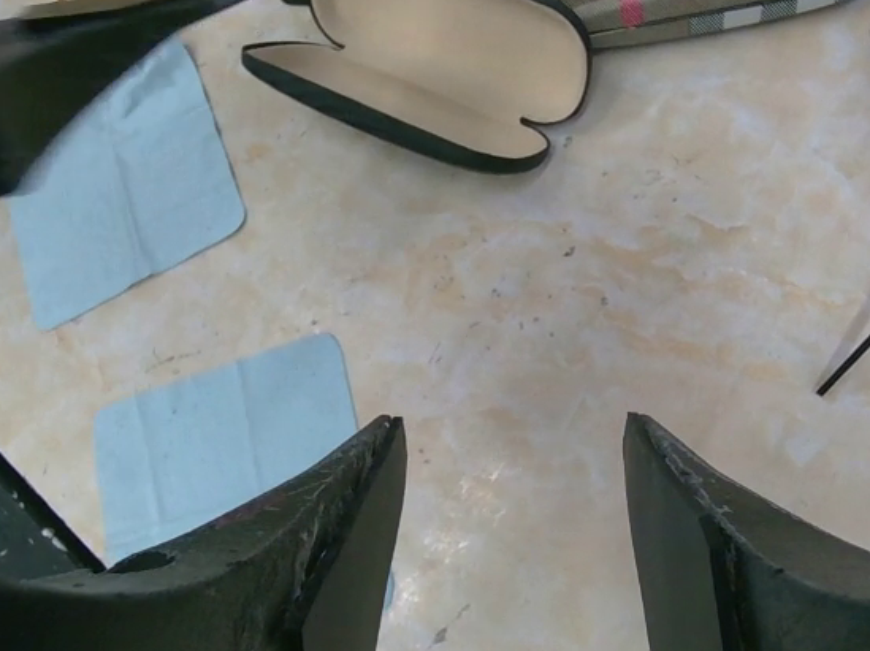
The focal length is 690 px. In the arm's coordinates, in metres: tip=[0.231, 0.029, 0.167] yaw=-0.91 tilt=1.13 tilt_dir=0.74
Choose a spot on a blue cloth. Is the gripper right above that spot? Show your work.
Blue cloth: at (132, 203)
Where the gripper would land: (580, 475)
Gap right in the image ≈ -0.245 m
Gap up in the image ≈ 0.150 m
Image right, in the arm's axes = (cos(yaw), sin(yaw)) = (cos(-0.91), sin(-0.91)) = (0.614, -0.790)
Image up, in the arm's axes = (-sin(yaw), cos(yaw)) = (0.790, 0.614)
Move = gap right × image right + gap up × image up = -0.245 × (0.614, -0.790) + 0.150 × (0.790, 0.614) = (-0.032, 0.286) m
New position = tip + move = (0.231, 0.029) + (-0.032, 0.286) = (0.199, 0.315) m
Length of the move = √((-0.032)² + 0.286²) = 0.288 m
Lined up (within 0.02 m)? 0.288 ≥ 0.02, so no
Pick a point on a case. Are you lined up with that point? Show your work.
Case: at (449, 68)
Where the gripper would land: (580, 475)
Gap right in the image ≈ -0.063 m
Gap up in the image ≈ 0.206 m
Image right, in the arm's axes = (cos(yaw), sin(yaw)) = (cos(-0.91), sin(-0.91)) = (0.614, -0.790)
Image up, in the arm's axes = (-sin(yaw), cos(yaw)) = (0.790, 0.614)
Move = gap right × image right + gap up × image up = -0.063 × (0.614, -0.790) + 0.206 × (0.790, 0.614) = (0.124, 0.176) m
New position = tip + move = (0.231, 0.029) + (0.124, 0.176) = (0.355, 0.205) m
Length of the move = √(0.124² + 0.176²) = 0.215 m
Lined up (within 0.02 m)? 0.215 ≥ 0.02, so no
